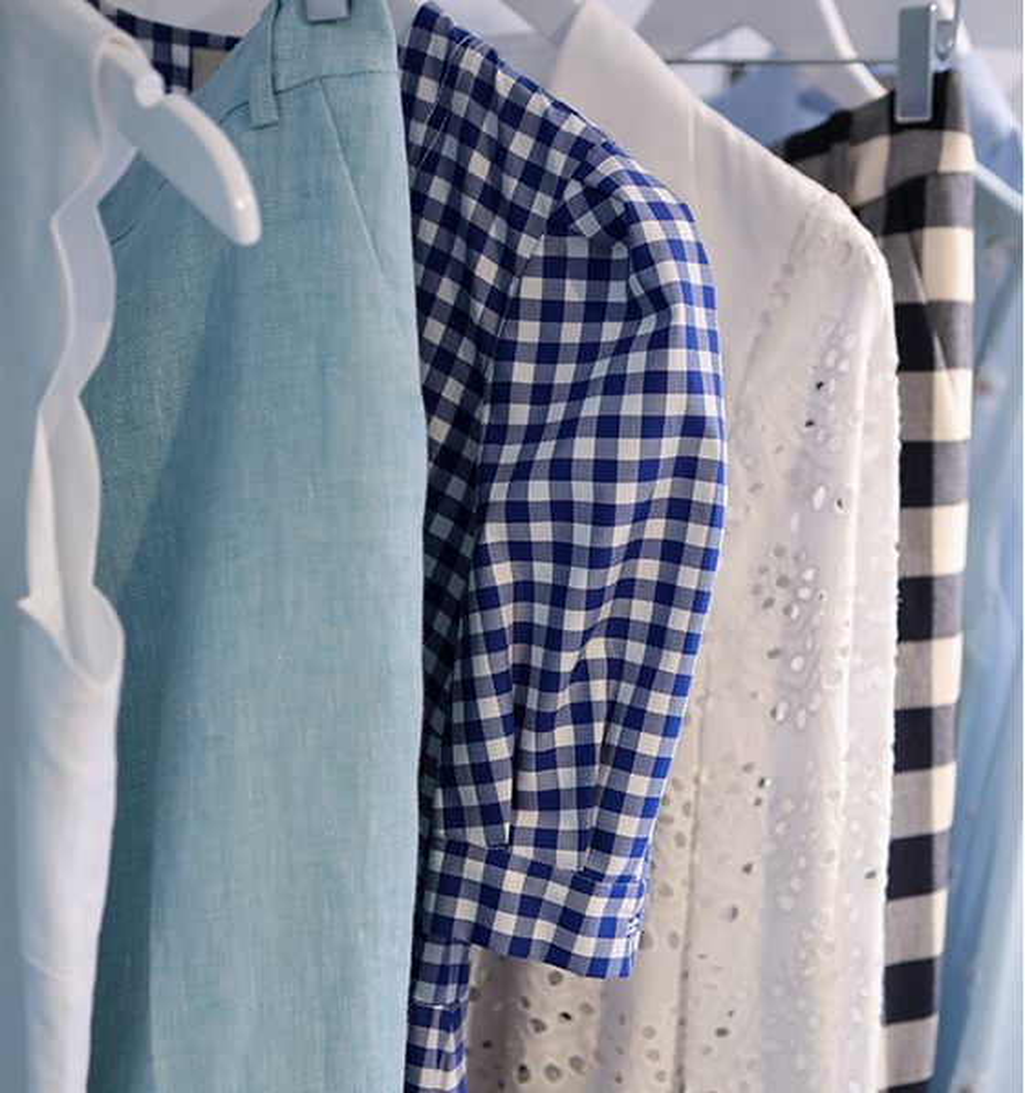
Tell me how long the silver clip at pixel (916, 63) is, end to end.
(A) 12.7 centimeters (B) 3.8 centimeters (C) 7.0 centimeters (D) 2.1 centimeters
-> (C) 7.0 centimeters
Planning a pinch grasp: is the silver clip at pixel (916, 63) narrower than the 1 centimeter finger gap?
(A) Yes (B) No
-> (B) No
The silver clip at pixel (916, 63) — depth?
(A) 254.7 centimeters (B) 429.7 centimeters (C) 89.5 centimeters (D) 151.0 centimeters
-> (C) 89.5 centimeters
